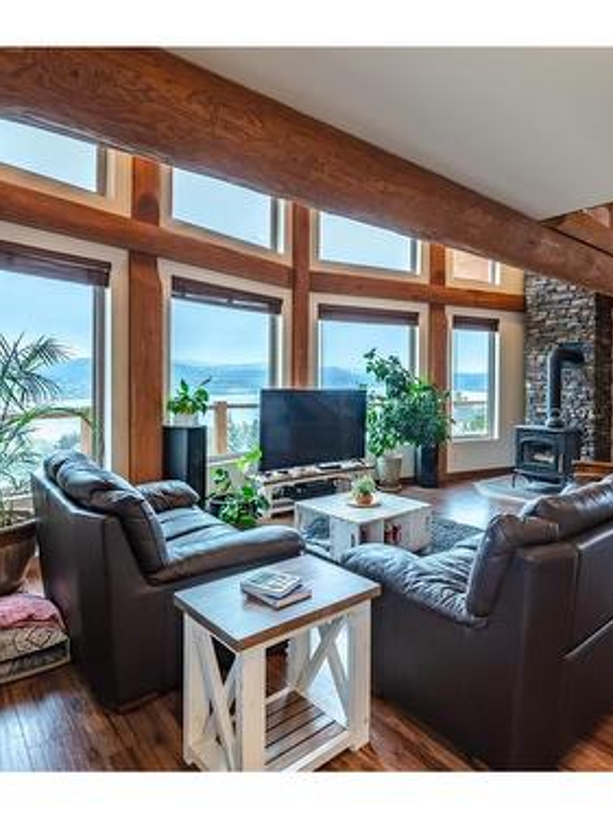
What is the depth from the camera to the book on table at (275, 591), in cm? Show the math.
Edge pixels: (244, 576), (306, 599)
Actual span across the view ≈ 22.5 cm
Span in the image = √((306 - 244)² + (599 - 576)²) = 66 px
Focal length ≈ 510 px
Distance from the camera = focal length × actual span / span in the image = 510 × 22.5 / 66 = 173.9 cm
